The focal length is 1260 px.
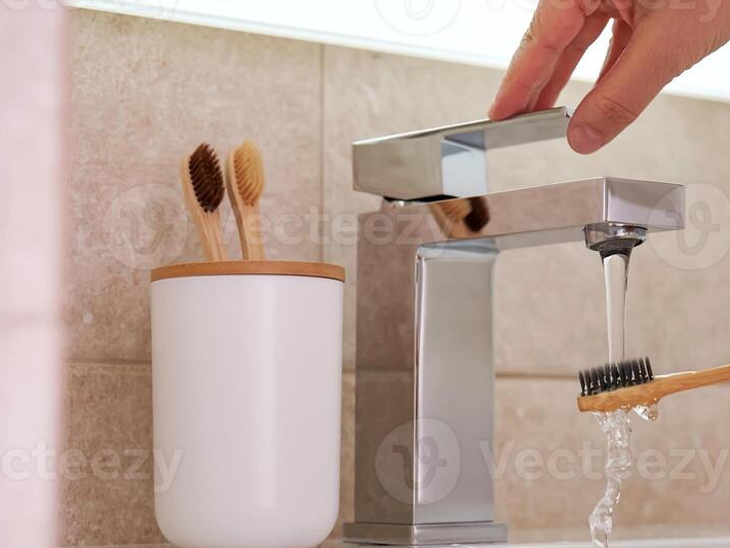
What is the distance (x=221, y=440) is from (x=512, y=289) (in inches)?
11.4

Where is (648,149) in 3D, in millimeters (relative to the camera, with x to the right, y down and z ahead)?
(203, -89, 890)

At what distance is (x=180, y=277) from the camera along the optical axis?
0.62 metres

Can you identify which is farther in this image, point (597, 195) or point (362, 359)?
point (362, 359)

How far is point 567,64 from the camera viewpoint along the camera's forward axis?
26.9 inches

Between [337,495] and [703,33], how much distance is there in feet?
0.96

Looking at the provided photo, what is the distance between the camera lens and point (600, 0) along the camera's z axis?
63 cm

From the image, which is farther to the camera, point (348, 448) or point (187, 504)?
point (348, 448)

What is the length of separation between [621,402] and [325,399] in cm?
16

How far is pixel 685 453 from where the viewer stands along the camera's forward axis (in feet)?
2.91

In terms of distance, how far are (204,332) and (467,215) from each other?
0.50 ft

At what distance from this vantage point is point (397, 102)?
0.81m

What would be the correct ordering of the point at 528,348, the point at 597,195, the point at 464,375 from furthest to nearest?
the point at 528,348 > the point at 464,375 > the point at 597,195

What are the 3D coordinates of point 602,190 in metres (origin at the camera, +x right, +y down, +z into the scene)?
(0.11, -0.04, 0.59)

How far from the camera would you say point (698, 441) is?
35.2 inches

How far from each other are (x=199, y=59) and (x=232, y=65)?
0.02m

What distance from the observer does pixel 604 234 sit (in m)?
0.60

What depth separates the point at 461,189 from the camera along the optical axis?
69 centimetres

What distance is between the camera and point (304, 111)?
77cm

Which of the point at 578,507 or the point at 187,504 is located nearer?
the point at 187,504

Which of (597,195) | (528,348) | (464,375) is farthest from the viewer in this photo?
(528,348)

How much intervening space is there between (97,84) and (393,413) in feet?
0.80

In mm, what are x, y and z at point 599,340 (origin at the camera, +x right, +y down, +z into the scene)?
(160, 46, 852)
